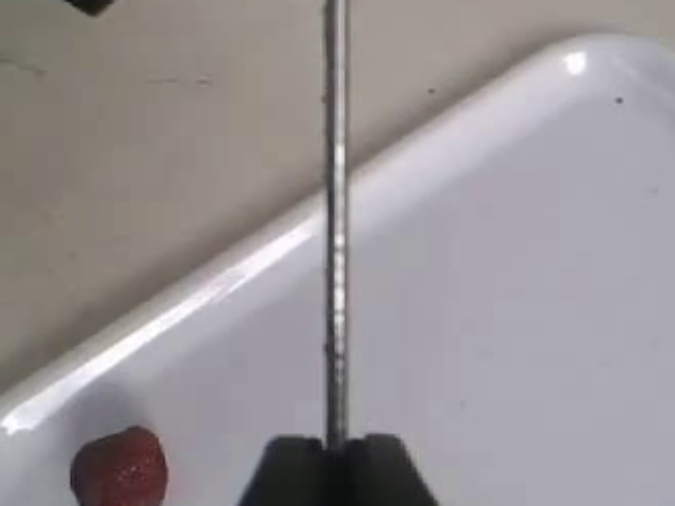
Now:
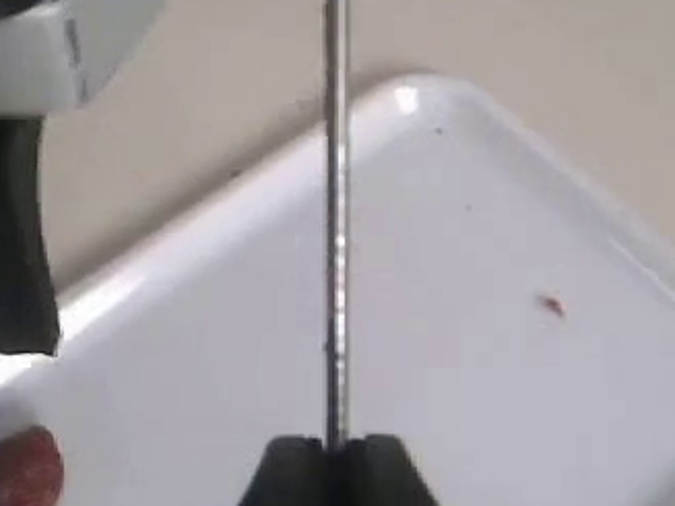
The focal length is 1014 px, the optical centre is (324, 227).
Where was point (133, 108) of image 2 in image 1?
[271, 83]
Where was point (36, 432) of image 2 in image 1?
[135, 433]
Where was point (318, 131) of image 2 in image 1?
[469, 101]
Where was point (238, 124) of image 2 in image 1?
[384, 98]
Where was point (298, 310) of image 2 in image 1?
[437, 308]
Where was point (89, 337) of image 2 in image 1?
[203, 330]
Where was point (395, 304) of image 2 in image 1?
[555, 304]
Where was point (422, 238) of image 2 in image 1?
[593, 226]
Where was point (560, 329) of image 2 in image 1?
out of view
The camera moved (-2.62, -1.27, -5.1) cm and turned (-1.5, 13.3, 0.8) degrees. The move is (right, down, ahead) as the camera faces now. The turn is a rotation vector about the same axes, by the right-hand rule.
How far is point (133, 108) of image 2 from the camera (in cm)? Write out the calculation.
Same point in image 1: (271, 83)
Lens distortion: small
With the camera's turn undone = (271, 83) rotated by (1.5, -13.3, -0.8) degrees = (25, 52)
Parallax in x = 25 - 133 = -108 px
Pixels from centre = 25 - 324 = -299 px
Depth = (focal length × move right - pixels from centre × move ahead) / parallax = (1014 × (-2.62) - (-299) × (-5.1)) / (-108) = (-2656.68 - 1524.9) / (-108) = -4181.58 / (-108) = 38.7 cm
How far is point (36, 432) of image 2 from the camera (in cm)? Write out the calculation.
Same point in image 1: (135, 433)
Lens distortion: small
With the camera's turn undone = (135, 433) rotated by (1.5, -13.3, -0.8) degrees = (-120, 424)
Parallax in x = -120 - 36 = -156 px
Pixels from centre = -120 - 324 = -444 px
Depth = (focal length × move right - pixels from centre × move ahead) / parallax = (1014 × (-2.62) - (-444) × (-5.1)) / (-156) = (-2656.68 - 2264.4) / (-156) = -4921.08 / (-156) = 31.5 cm
